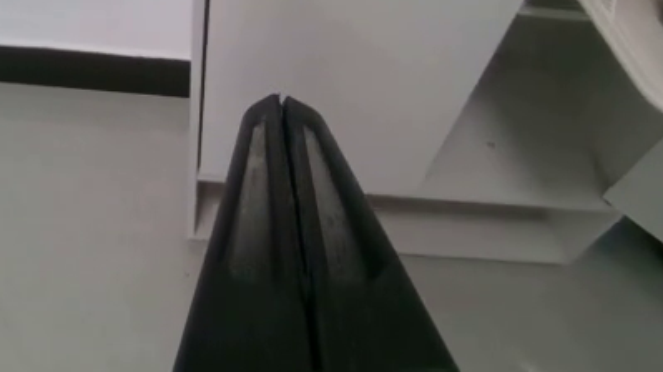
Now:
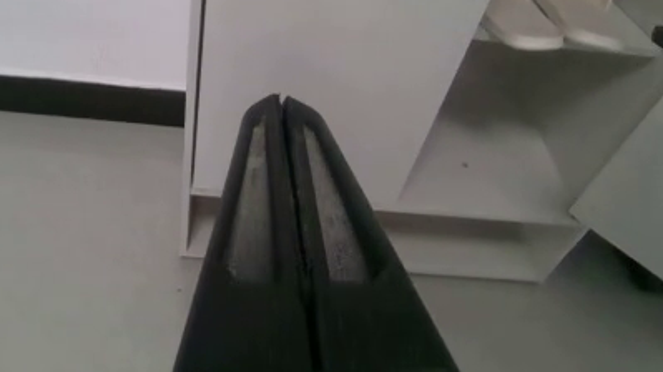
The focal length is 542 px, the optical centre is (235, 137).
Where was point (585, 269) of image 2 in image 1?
[615, 251]
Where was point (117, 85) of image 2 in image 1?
[119, 55]
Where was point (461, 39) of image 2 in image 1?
[502, 15]
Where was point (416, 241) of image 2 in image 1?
[438, 225]
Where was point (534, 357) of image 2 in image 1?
[557, 345]
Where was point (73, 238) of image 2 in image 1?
[76, 219]
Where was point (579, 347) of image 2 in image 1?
[604, 334]
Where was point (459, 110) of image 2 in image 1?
[486, 83]
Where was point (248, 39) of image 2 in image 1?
[261, 16]
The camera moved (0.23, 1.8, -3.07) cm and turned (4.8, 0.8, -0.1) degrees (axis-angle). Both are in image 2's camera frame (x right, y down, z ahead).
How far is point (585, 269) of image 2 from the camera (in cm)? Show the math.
Match in image 1: (615, 251)
Lens distortion: too large to triangulate
Estimated depth ≈ 51.3 cm
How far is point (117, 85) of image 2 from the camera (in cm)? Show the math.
Match in image 1: (119, 55)
Lens distortion: small
Corrected for the turn = (119, 55) rotated by (-4.8, -0.8, 0.1) degrees = (112, 101)
Disparity in y = 101 - 85 = 16 px
Pixels from centre = 101 - 137 = -36 px
Depth = (focal length · move down - pixels from centre · move ahead) / disparity = (542 · 1.8 - (-36) · (-3.07)) / 16 = (975.6 - 110.52) / 16 = 865.08 / 16 = 54.1 cm
